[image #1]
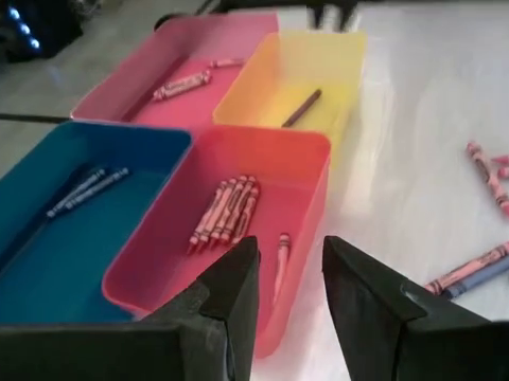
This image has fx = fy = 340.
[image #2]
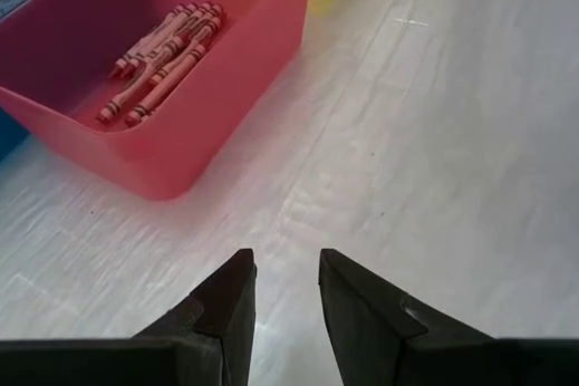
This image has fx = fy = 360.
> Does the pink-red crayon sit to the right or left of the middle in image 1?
right
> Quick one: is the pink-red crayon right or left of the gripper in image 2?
left
